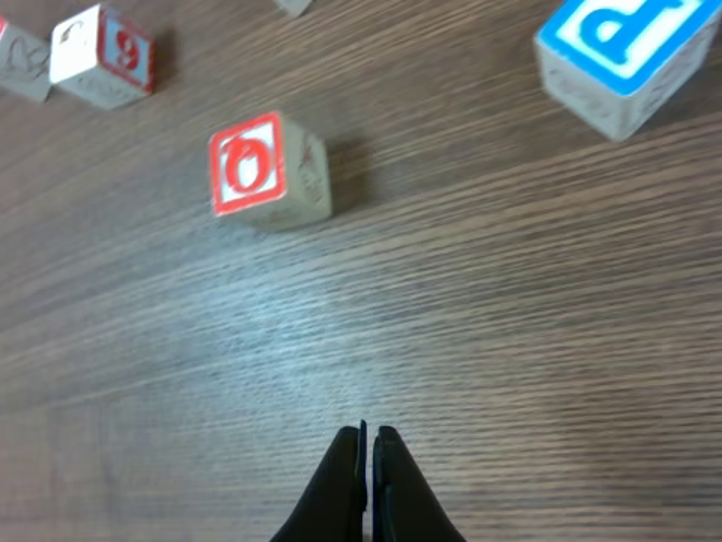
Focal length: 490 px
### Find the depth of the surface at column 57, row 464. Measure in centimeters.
22.8 cm.

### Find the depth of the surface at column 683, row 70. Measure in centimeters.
12.4 cm.

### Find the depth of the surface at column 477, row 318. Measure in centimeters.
15.2 cm.

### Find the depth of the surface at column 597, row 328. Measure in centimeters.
13.7 cm.

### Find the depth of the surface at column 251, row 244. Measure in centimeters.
19.4 cm.

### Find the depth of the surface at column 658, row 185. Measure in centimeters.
13.4 cm.

